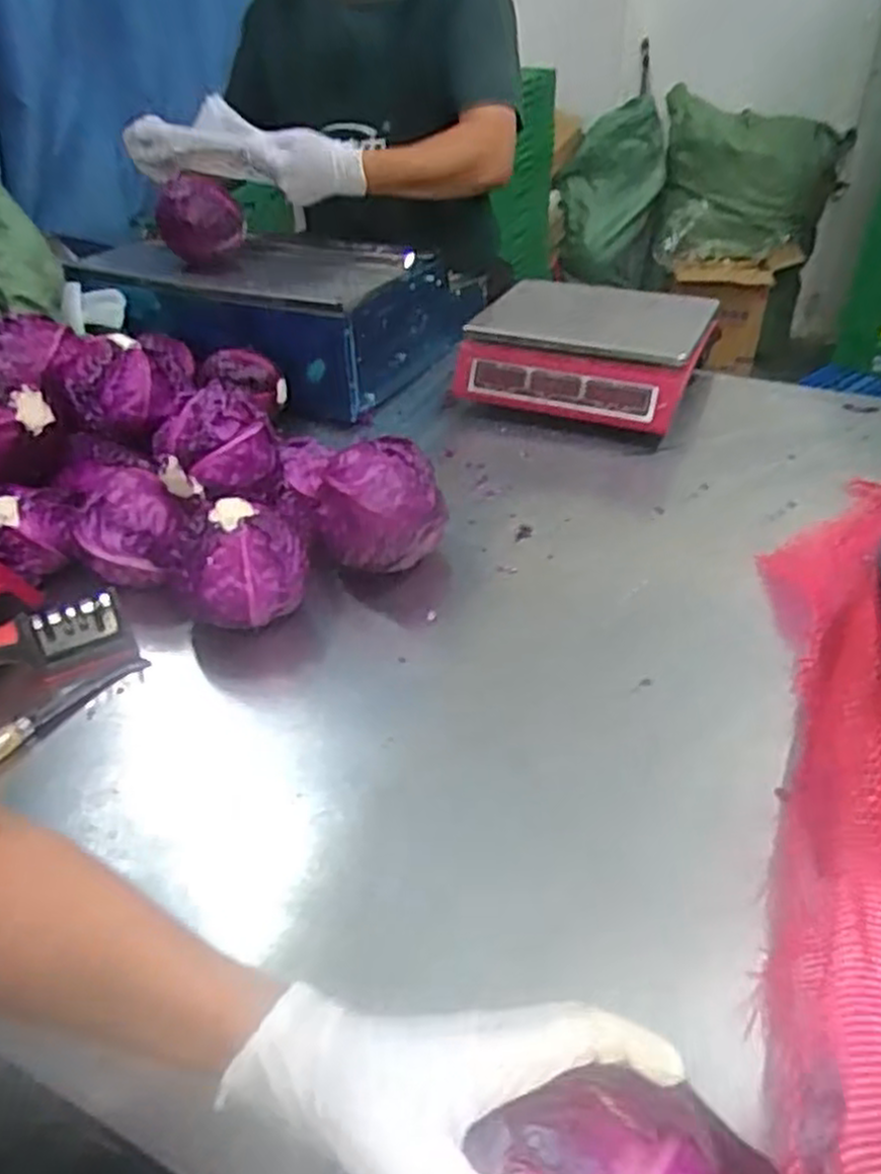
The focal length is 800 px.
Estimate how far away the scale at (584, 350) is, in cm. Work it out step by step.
Endpoints: (465, 328), (693, 373)
True size ~ 32.3 cm
Apparent size = sqrt((693 - 465)**2 + (373 - 328)**2) = 232 px
Depth = focal length * true size / apparent size = 800 * 32.3 / 232 = 111.4 cm
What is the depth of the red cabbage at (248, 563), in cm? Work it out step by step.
Endpoints: (174, 580), (306, 579)
True size ~ 11.9 cm
Apparent size = sqrt((306 - 174)**2 + (580 - 579)**2) = 132 px
Depth = focal length * true size / apparent size = 800 * 11.9 / 132 = 72.1 cm
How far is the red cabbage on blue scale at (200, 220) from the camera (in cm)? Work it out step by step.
Endpoints: (197, 174), (197, 266)
True size ~ 12.8 cm
Apparent size = 266 - 174 = 92 px
Depth = focal length * true size / apparent size = 800 * 12.8 / 92 = 111.3 cm
